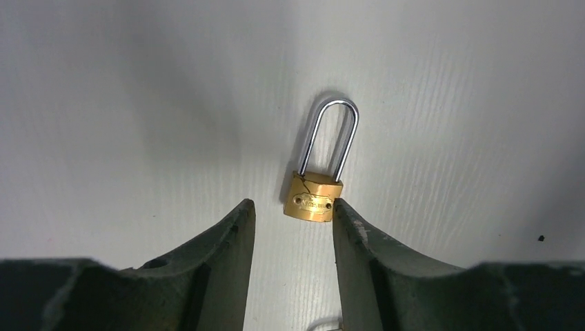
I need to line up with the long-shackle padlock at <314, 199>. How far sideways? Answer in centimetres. right: 1.2
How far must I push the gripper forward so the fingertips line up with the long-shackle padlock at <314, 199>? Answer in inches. 0.5
